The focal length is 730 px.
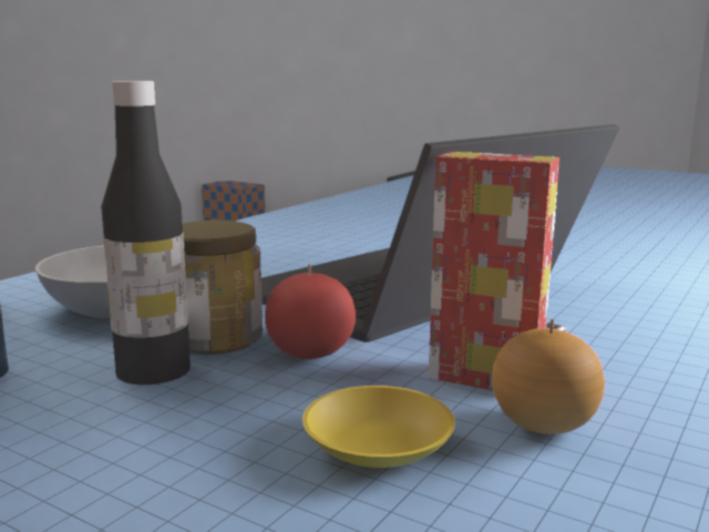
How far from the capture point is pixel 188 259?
2.004 ft

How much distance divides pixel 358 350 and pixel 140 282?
0.201m

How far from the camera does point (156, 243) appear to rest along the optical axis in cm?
54.9

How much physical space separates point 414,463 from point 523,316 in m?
0.147

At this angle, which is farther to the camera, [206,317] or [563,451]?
[206,317]

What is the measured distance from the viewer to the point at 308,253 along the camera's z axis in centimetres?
98.2

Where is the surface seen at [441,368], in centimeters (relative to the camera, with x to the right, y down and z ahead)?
(6.9, 8.2, 58.1)

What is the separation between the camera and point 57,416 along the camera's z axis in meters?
0.523

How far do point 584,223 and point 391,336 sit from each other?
61.8 centimetres

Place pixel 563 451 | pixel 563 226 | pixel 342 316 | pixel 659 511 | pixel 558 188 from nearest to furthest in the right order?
1. pixel 659 511
2. pixel 563 451
3. pixel 342 316
4. pixel 558 188
5. pixel 563 226

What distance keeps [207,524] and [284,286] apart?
244 millimetres

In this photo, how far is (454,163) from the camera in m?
0.537

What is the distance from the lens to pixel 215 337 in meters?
0.626

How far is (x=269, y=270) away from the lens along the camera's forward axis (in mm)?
896

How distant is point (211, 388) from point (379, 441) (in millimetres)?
157

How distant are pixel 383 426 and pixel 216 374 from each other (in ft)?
0.537

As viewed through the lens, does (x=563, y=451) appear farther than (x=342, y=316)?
No

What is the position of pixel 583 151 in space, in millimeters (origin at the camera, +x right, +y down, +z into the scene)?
(232, -116, 742)

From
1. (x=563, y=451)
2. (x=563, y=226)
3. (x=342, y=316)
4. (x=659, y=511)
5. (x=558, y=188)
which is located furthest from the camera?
(x=563, y=226)

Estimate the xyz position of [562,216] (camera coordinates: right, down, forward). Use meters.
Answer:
(0.226, -0.054, 0.795)

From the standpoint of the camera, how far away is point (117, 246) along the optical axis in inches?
21.54

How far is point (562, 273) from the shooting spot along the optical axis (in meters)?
0.894

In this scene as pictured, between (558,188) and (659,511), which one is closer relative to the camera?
(659,511)
